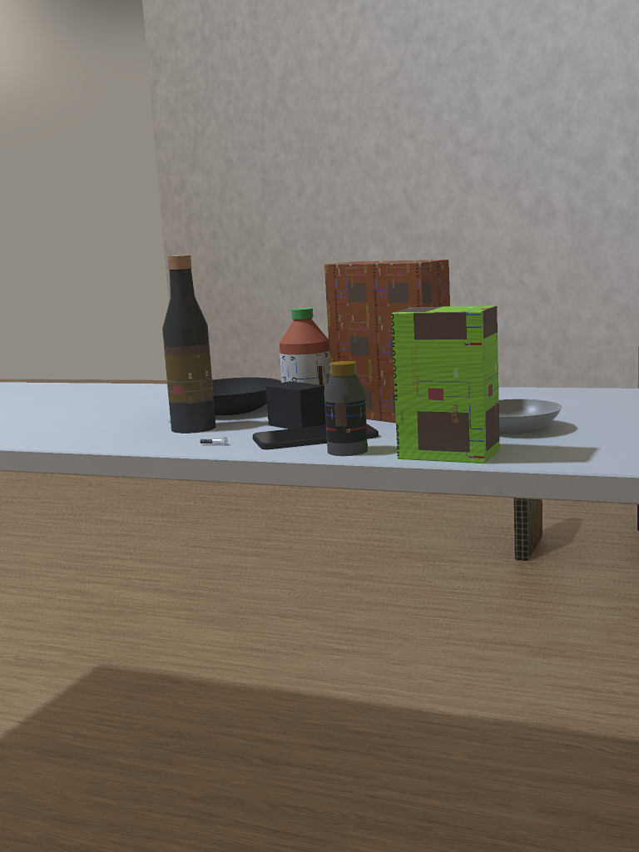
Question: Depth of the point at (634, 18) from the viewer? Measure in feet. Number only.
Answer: 12.1

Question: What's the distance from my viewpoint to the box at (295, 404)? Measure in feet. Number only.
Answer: 4.2

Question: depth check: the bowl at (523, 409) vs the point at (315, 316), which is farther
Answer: point at (315, 316)

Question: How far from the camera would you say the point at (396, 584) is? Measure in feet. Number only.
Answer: 8.8

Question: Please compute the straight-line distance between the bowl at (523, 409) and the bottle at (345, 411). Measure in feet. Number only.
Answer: 0.9

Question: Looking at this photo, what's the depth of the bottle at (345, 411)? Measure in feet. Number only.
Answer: 3.7

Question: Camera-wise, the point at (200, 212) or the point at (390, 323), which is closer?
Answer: point at (390, 323)

